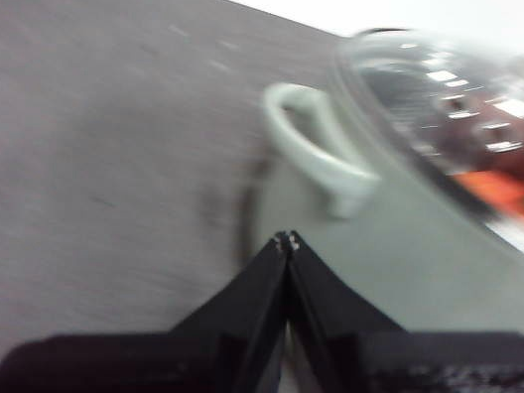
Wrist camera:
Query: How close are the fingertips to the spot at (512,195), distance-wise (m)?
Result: 0.198 meters
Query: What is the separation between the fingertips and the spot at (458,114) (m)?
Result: 0.227 meters
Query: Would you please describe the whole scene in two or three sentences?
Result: A grey-green pot with a pale side handle and a dark rim sits on a plain grey-brown surface, partly cut off by the right edge. Shiny reflections and a patch of orange show near its top. The dark gripper fingers are at the bottom of the view, and the image is rather blurry.
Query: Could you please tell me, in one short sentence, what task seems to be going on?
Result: The gripper seems to be working at or near a cooking pot.
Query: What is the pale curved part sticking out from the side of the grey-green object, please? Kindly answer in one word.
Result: Handle
